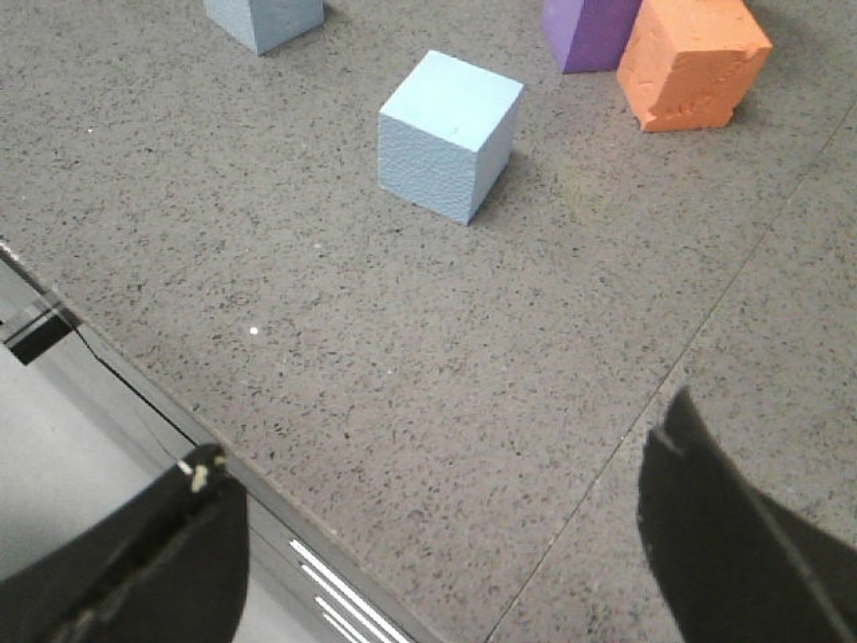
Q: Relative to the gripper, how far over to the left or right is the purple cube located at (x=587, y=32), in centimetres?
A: Roughly 10.2 cm right.
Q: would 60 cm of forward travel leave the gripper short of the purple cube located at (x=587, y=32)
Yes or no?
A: No
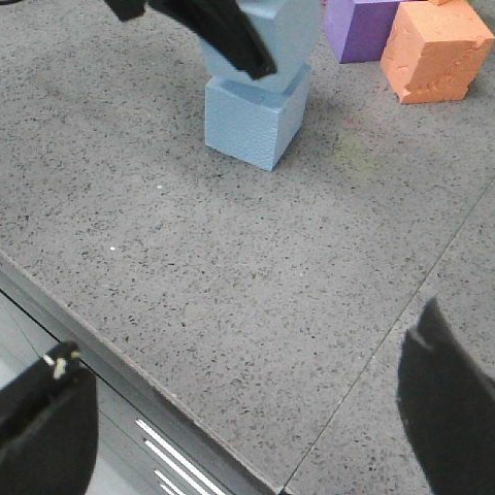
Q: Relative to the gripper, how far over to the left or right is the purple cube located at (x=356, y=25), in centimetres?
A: Roughly 10.3 cm right.
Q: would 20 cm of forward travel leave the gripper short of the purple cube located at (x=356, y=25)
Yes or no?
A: Yes
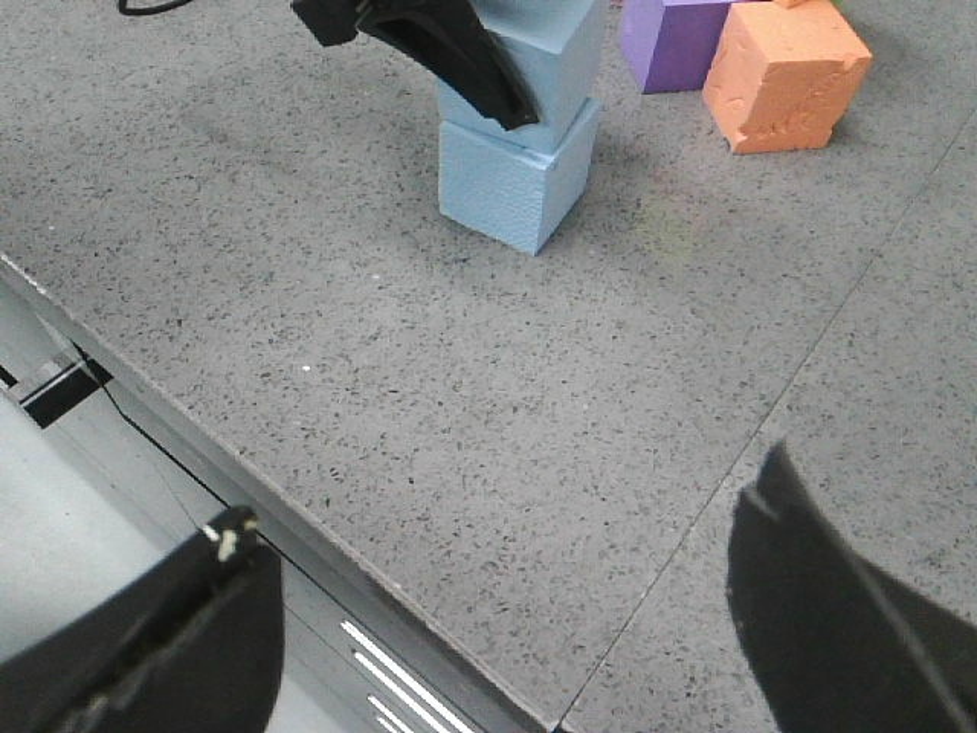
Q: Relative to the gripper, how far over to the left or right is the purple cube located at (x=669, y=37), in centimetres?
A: Roughly 10.5 cm right.
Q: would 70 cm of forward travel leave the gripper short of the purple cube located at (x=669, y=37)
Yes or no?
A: No
